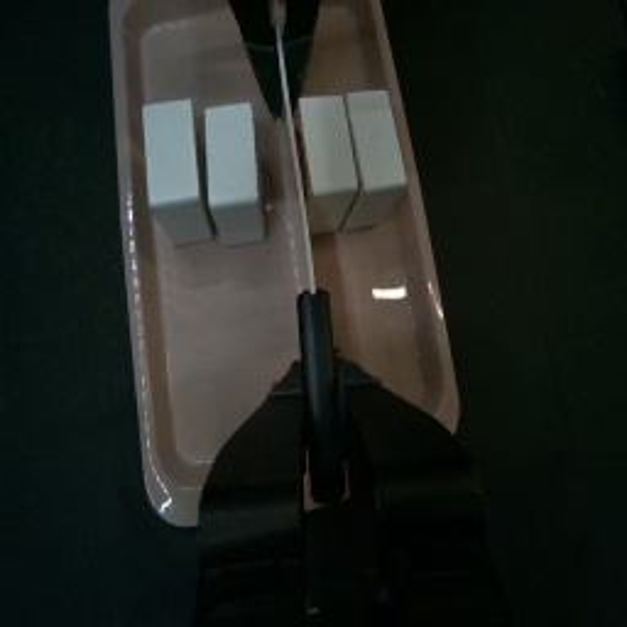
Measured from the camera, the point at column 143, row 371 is 16 cm away.
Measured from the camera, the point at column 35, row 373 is 17 cm away.
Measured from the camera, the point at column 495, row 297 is 19 cm away.
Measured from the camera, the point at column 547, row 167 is 20 cm away.
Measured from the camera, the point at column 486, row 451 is 18 cm away.
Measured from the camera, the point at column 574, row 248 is 20 cm away.
